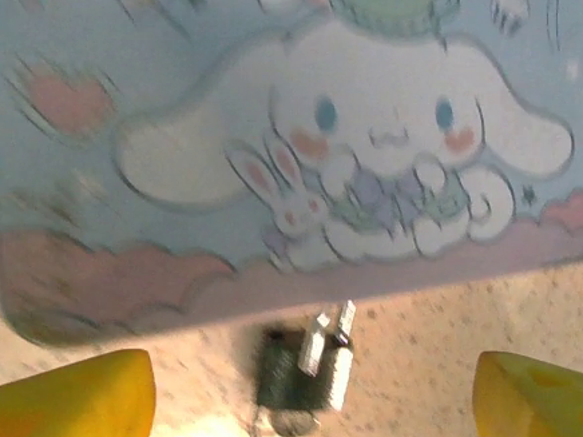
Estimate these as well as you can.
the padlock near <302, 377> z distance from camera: 19.0 centimetres
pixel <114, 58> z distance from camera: 10.5 centimetres
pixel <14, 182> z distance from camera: 10.0 centimetres
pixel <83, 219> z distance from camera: 10.5 centimetres
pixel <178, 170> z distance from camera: 11.1 centimetres
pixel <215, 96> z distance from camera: 11.3 centimetres
